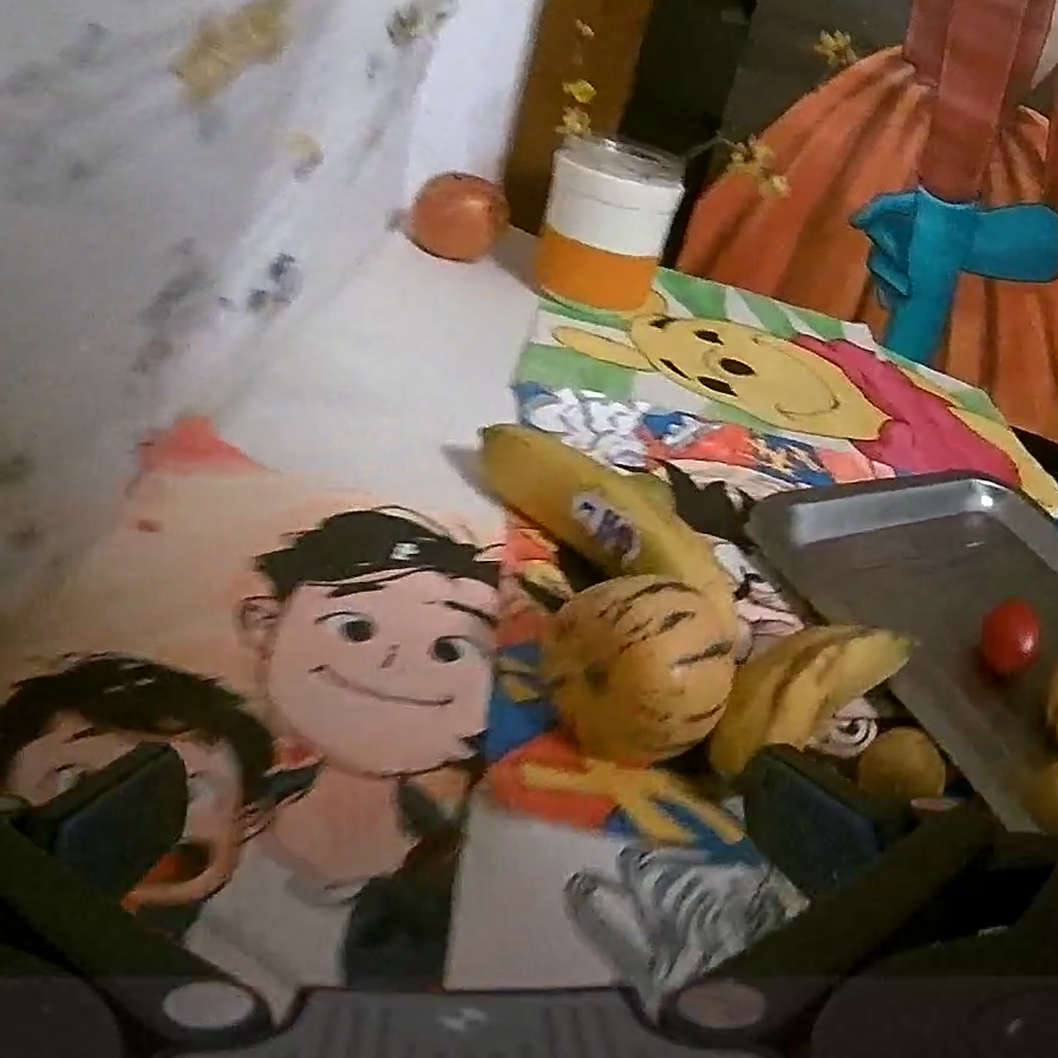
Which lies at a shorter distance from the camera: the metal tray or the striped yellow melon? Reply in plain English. Of the metal tray and the striped yellow melon, the camera is closer to the striped yellow melon.
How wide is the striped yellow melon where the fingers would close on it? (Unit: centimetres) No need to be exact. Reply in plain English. To fit around the striped yellow melon, the fingers should spread 5 centimeters.
